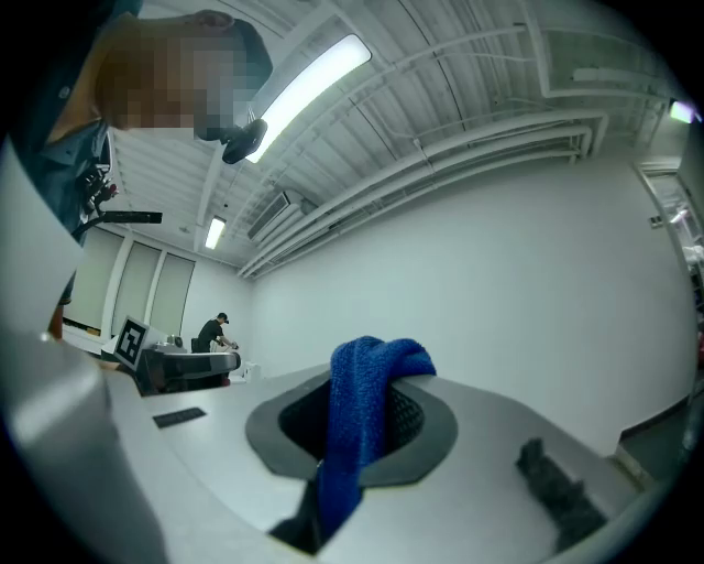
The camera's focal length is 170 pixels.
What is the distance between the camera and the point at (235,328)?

It's roughly 327.9 centimeters from the lens.

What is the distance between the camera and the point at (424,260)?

It's roughly 133.6 centimeters from the lens.

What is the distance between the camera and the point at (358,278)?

It's roughly 176.7 centimeters from the lens.

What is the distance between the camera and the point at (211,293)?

It's roughly 309.0 centimeters from the lens.

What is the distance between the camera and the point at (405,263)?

It's roughly 144.4 centimeters from the lens.

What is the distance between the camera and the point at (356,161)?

It's roughly 144.0 centimeters from the lens.

